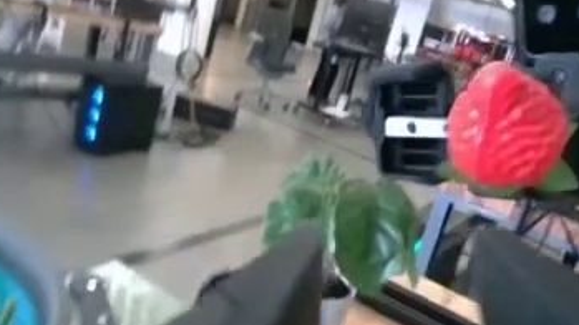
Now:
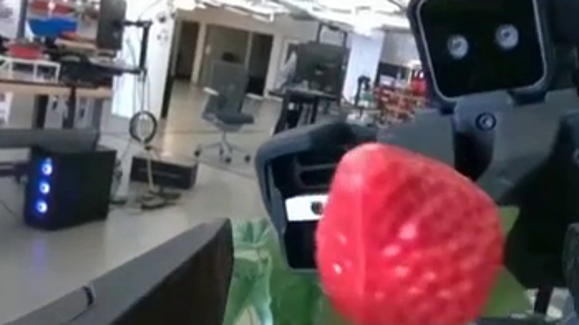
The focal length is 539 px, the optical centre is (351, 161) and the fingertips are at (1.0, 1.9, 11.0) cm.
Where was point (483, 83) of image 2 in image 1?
[562, 45]
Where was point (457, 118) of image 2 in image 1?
[536, 70]
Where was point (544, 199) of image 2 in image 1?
out of view
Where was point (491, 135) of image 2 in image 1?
[561, 85]
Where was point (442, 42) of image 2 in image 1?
[534, 9]
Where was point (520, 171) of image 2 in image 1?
out of view
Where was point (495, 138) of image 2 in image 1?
[564, 88]
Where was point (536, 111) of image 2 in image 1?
out of view
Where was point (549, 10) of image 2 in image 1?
out of view
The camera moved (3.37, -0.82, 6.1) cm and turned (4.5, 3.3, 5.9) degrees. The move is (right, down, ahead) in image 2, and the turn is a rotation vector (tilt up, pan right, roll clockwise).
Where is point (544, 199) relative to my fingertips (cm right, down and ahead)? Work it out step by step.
Same point in image 1: out of view, so can't triangulate
Depth ≈ 17.1 cm
Right of the camera = (x - centre x) * depth / focal length = (544 - 351) * 17.1 / 539 = 6.1 cm
Down from the camera = (y - centre y) * depth / focal length = (199 - 161) * 17.1 / 539 = 1.2 cm
Offset = (right, down, depth) - fingertips = (6.1, 1.2, 17.1) - (1.0, 1.9, 11.0) = (5.1, -0.7, 6.1) cm
Between the fingers? no
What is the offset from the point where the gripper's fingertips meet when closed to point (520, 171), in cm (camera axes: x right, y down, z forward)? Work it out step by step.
Same point in image 1: out of view, so can't triangulate
Depth ≈ 16.1 cm
Right of the camera = (x - centre x) * depth / focal length = (520 - 351) * 16.1 / 539 = 5.0 cm
Down from the camera = (y - centre y) * depth / focal length = (171 - 161) * 16.1 / 539 = 0.3 cm
Offset = (right, down, depth) - fingertips = (5.0, 0.3, 16.1) - (1.0, 1.9, 11.0) = (4.0, -1.6, 5.1) cm
Between the fingers? no
